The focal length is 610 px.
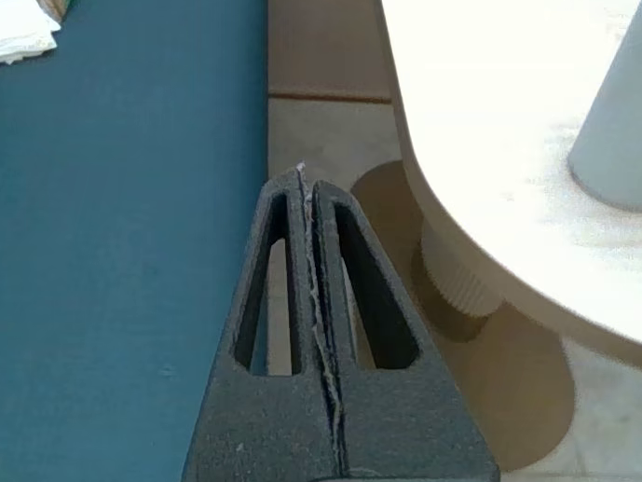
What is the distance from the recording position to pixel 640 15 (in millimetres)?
327

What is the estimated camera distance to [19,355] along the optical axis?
0.600 meters

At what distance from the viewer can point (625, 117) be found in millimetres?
349

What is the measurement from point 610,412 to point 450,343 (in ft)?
0.992

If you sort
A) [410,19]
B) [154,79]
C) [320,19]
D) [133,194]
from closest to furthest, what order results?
[410,19]
[133,194]
[154,79]
[320,19]

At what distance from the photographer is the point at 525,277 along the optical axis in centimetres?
34.2

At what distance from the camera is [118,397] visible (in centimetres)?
58.8

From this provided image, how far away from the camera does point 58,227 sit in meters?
0.714

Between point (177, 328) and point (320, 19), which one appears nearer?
point (177, 328)

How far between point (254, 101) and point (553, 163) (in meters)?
0.610

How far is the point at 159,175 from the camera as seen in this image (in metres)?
0.795

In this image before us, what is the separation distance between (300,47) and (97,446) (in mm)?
1294

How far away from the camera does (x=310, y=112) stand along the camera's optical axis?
1.683 m

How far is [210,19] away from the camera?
1066mm

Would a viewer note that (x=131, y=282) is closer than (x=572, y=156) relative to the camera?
No

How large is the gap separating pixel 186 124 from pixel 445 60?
0.494 metres

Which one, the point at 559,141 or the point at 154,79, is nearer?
the point at 559,141

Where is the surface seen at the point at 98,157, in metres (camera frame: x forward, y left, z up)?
(0.803, 0.307, 0.116)

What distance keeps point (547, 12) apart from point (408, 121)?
0.700ft

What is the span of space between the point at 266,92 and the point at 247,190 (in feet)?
0.808

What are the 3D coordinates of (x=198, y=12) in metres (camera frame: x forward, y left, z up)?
(1.077, 0.224, 0.419)

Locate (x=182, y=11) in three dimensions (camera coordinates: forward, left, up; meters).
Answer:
(1.075, 0.255, 0.422)

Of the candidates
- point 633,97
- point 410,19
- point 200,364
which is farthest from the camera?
point 200,364
